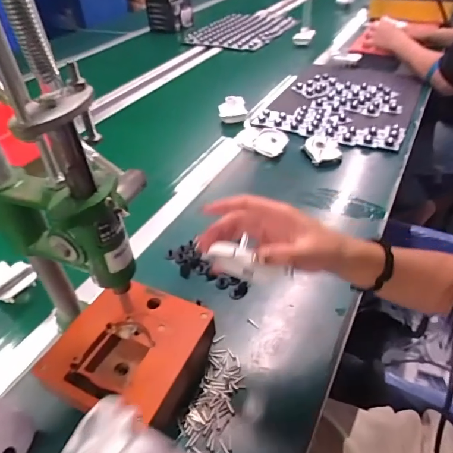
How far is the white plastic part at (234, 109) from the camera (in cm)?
96.0
